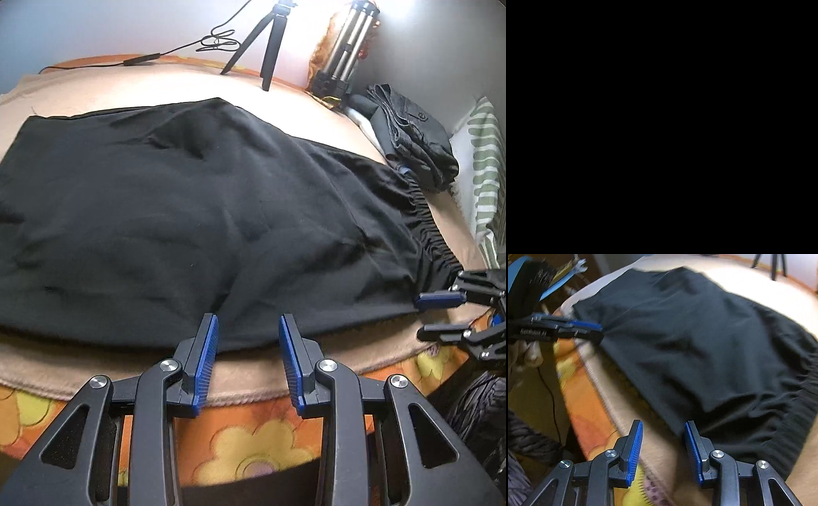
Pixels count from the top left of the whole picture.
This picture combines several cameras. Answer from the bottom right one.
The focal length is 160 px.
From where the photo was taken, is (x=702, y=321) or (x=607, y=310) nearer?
(x=702, y=321)

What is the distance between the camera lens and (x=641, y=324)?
0.205 meters

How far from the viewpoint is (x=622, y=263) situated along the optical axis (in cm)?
112.5

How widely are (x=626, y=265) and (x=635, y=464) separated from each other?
5.043 ft

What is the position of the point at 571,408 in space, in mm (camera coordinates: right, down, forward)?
(-115, 36, 171)

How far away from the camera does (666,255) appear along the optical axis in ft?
1.530

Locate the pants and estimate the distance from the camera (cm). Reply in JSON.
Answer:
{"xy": [704, 339], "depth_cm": 16.1}

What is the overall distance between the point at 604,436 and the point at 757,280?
41.8cm

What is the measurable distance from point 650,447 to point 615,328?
0.574ft

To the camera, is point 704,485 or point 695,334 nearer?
point 704,485

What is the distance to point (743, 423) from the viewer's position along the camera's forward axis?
0.109m

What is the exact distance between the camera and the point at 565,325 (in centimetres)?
16.0

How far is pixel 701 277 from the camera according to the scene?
0.228m

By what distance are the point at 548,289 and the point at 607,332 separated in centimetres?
66.9

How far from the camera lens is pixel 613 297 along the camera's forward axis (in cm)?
28.4

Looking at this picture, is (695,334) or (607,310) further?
(607,310)

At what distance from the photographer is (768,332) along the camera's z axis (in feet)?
0.491

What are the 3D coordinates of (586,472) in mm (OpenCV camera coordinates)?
(-39, 46, 61)
